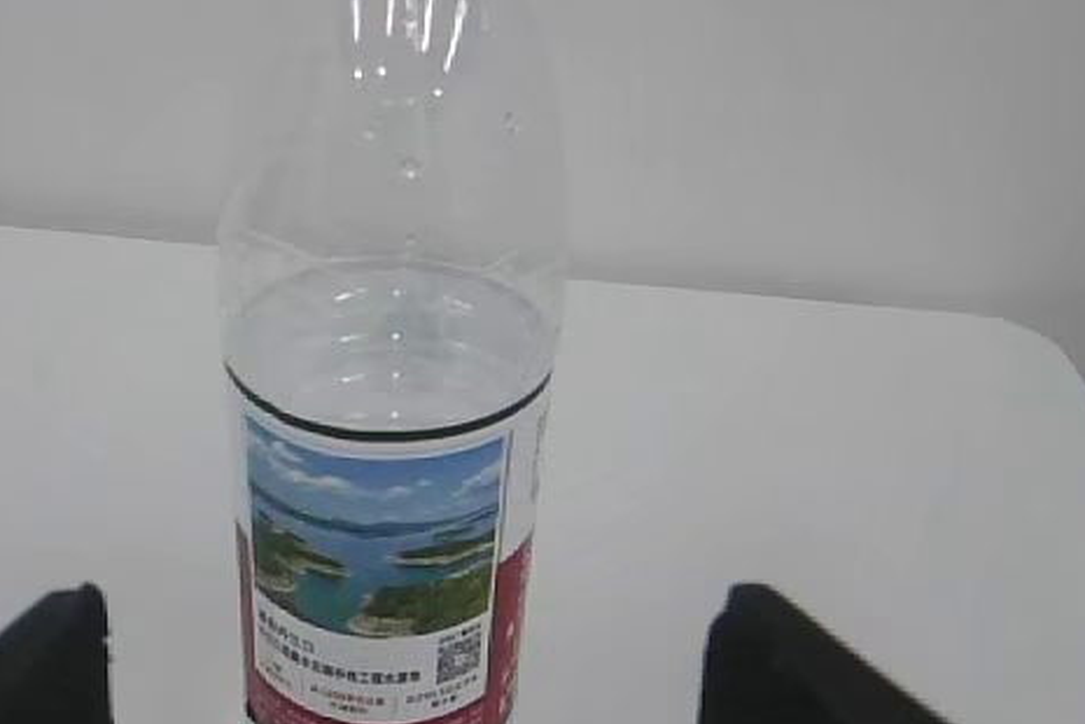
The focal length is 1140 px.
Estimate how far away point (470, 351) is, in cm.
19.5
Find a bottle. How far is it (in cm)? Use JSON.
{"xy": [393, 230], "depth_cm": 18.9}
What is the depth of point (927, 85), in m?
0.467
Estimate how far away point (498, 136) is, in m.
0.493
